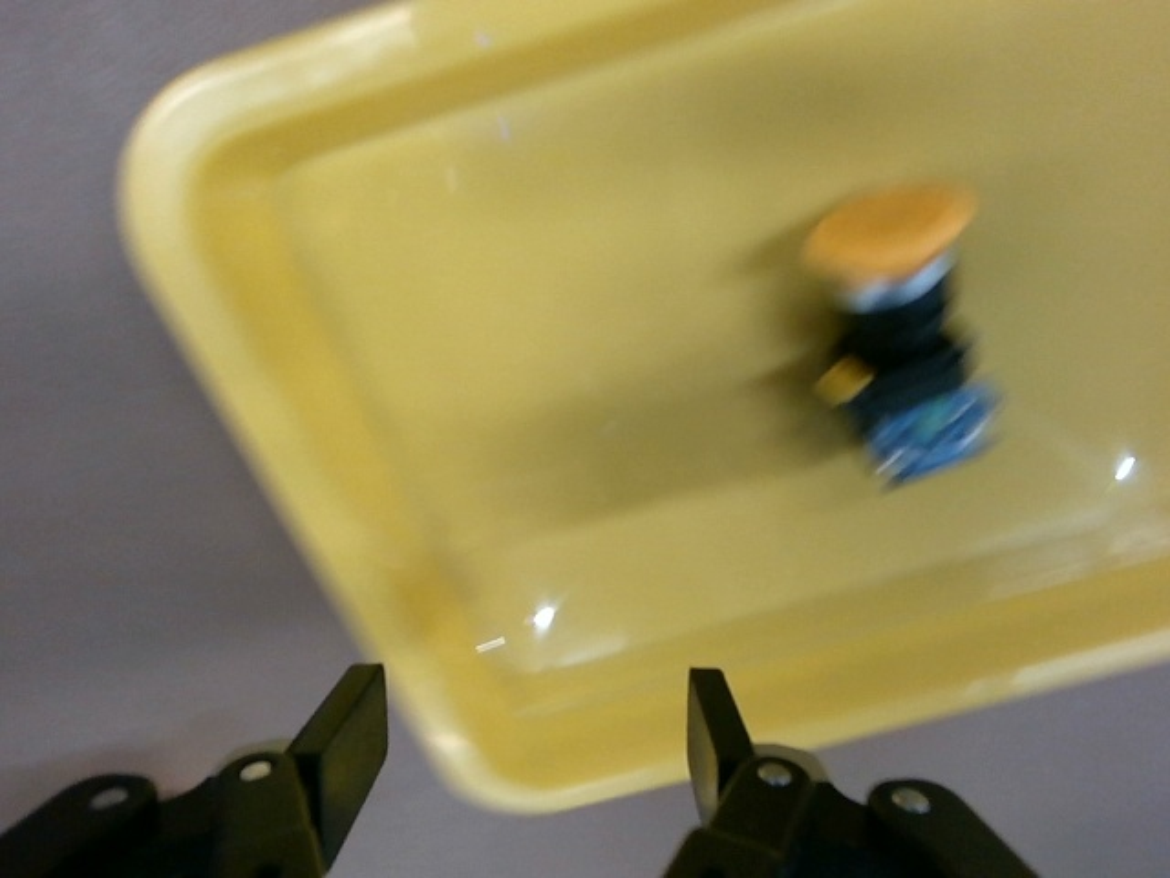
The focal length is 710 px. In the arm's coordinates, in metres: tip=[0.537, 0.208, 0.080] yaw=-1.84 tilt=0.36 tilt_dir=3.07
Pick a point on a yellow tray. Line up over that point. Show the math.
Yellow tray: at (465, 247)
Spot straight below the gripper: (536, 509)
Offset right in the picture ~ -0.017 m
Offset up in the picture ~ 0.087 m
Picture right, in the arm's axes = (cos(yaw), sin(yaw)) = (cos(-1.84), sin(-1.84)) = (-0.266, -0.964)
Picture up, in the arm's axes = (-sin(yaw), cos(yaw)) = (0.964, -0.266)
Move = offset right * picture right + offset up * picture up = -0.017 * (-0.266, -0.964) + 0.087 * (0.964, -0.266) = (0.088, -0.007) m
New position = tip + move = (0.537, 0.208) + (0.088, -0.007) = (0.625, 0.201) m
Distance to move = sqrt(0.088**2 + (-0.007)**2) = 0.088 m
Lined up before moving (within 0.02 m)? 0.088 >= 0.02, so no
